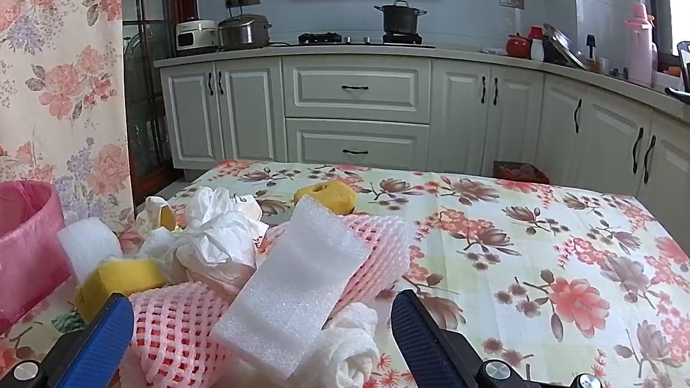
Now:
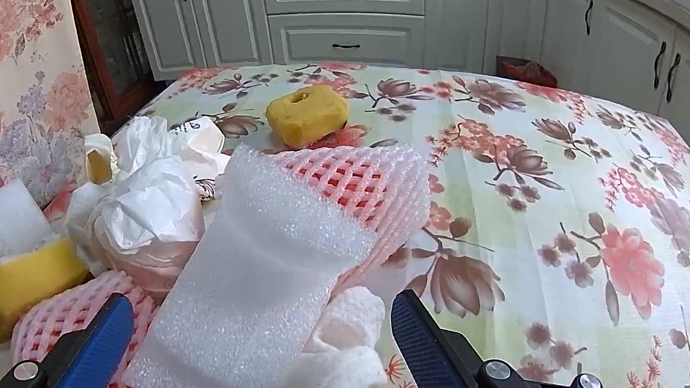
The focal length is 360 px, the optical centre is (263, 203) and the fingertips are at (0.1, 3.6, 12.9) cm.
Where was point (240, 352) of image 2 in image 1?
[291, 314]
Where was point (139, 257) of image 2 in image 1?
[213, 272]
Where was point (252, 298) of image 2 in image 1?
[300, 284]
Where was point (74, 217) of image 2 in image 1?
[150, 250]
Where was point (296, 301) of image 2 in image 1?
[325, 289]
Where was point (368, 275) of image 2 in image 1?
[366, 300]
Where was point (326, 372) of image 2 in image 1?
[341, 336]
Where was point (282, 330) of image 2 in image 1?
[316, 304]
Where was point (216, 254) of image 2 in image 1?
[280, 259]
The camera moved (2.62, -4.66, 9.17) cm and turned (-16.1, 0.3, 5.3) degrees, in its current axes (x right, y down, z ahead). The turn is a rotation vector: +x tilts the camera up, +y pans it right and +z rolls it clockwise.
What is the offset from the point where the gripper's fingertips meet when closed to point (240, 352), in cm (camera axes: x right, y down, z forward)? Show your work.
Match in image 1: (291, 314)
Lens distortion: small
Without the rotation = (291, 314) rotated by (16.1, -0.3, -5.3) degrees = (293, 207)
Disparity in y = 207 - 352 = -145 px
Pixels from centre = 207 - 203 = 4 px
Depth = (focal length · move down - pixels from centre · move ahead) / disparity = (360 · (-4.66) - 4 · 9.17) / (-145) = (-1677.6 - 36.68) / (-145) = -1714.28 / (-145) = 11.8 cm
Right of the camera ≈ -0.8 cm
Down from the camera ≈ 5.3 cm
Offset = (right, down, depth) - fingertips = (-0.8, 5.3, 11.8) - (0.1, 3.6, 12.9) = (-0.9, 1.7, -1.1) cm
Is that point where the fingertips would close? maybe
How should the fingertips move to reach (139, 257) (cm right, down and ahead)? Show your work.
Match in image 1: (213, 272)
Lens distortion: small
Without the rotation = (213, 272) rotated by (16.1, -0.3, -5.3) degrees = (214, 174)
Disparity in y = 174 - 257 = -83 px
Pixels from centre = 174 - 203 = -29 px
Depth = (focal length · move down - pixels from centre · move ahead) / disparity = (360 · (-4.66) - (-29) · 9.17) / (-83) = (-1677.6 - (-265.93)) / (-83) = -1411.67 / (-83) = 17.0 cm
Right of the camera ≈ -6.2 cm
Down from the camera ≈ 2.7 cm
Offset = (right, down, depth) - fingertips = (-6.2, 2.7, 17.0) - (0.1, 3.6, 12.9) = (-6.3, -0.9, 4.1) cm
Is that point where the fingertips would close? no
